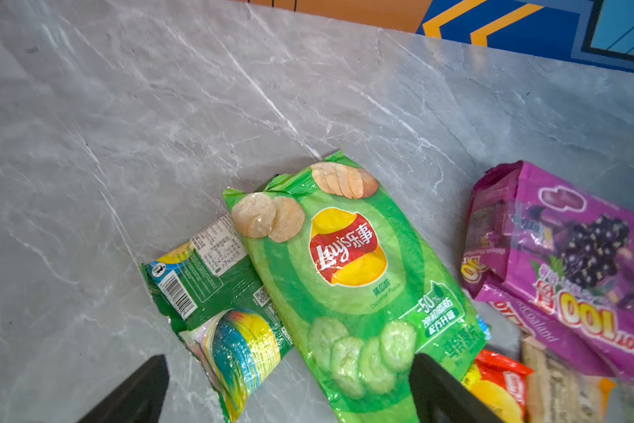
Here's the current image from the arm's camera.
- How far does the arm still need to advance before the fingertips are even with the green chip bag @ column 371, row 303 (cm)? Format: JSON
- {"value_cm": 9.9}
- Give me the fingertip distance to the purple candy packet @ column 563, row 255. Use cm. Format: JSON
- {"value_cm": 26.1}
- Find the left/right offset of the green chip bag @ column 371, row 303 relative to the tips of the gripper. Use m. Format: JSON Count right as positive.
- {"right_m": 0.069}
